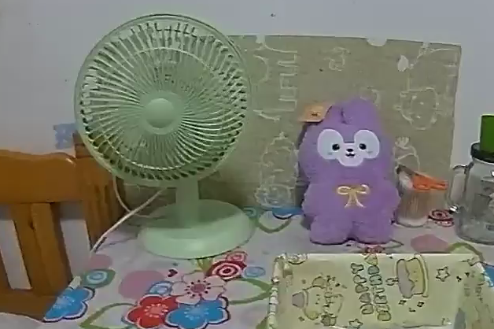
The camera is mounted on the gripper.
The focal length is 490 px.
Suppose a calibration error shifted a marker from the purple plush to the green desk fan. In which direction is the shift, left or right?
Left.
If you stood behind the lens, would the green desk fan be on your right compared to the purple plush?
No.
